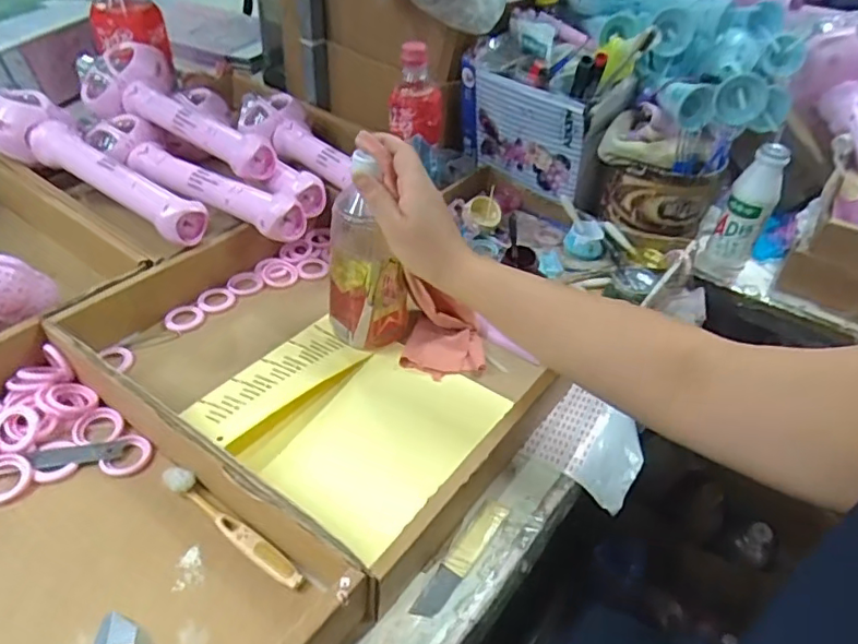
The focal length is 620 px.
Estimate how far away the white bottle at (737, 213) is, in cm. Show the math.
Edges: (780, 143), (712, 278)
Real size across the line of sight ≈ 17.5 cm
Size in pixels = √((780 - 712)² + (278 - 143)²) = 151 px
Distance from the camera = focal length · real size / size in pixels = 620 · 17.5 / 151 = 71.9 cm
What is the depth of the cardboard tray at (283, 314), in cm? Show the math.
Edges: (93, 297), (426, 565)
Real size across the line of sight ≈ 38.0 cm
Size in pixels = √((426 - 93)² + (565 - 297)²) = 427 px
Distance from the camera = focal length · real size / size in pixels = 620 · 38.0 / 427 = 55.2 cm
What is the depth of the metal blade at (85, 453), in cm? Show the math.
Edges: (28, 461), (130, 446)
Real size across the line of sight ≈ 8.0 cm
Size in pixels = √((130 - 28)² + (461 - 446)²) = 103 px
Distance from the camera = focal length · real size / size in pixels = 620 · 8.0 / 103 = 48.2 cm
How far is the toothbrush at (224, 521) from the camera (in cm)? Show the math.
Edges: (167, 468), (300, 587)
Real size across the line of sight ≈ 12.8 cm
Size in pixels = √((300 - 167)² + (587 - 468)²) = 178 px
Distance from the camera = focal length · real size / size in pixels = 620 · 12.8 / 178 = 44.6 cm
